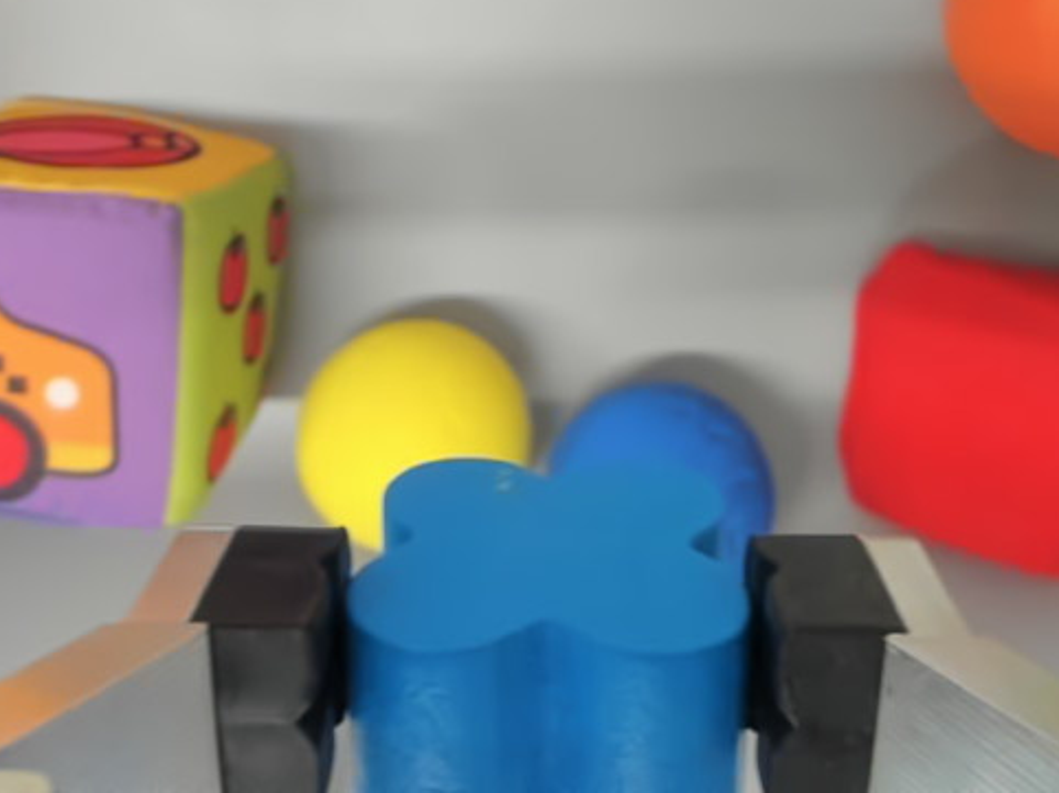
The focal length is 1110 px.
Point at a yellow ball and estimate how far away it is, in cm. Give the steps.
Location: (416, 392)
Edges: (302, 481), (504, 361)
Apparent size = sqrt((504 - 302)^2 + (481 - 361)^2) = 235 px
Actual size: about 5.9 cm
Distance from the camera = focal length * actual size / apparent size = 1110 * 5.9 / 235 = 27.9 cm
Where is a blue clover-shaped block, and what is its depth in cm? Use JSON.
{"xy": [548, 627], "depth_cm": 9.8}
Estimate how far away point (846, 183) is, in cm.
30.7
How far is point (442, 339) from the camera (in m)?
0.287
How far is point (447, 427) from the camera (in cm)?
27.2
